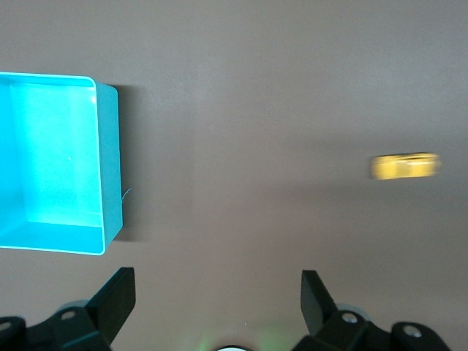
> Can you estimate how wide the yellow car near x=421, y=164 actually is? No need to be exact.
In reality, the yellow car near x=421, y=164 is 0.05 m wide.
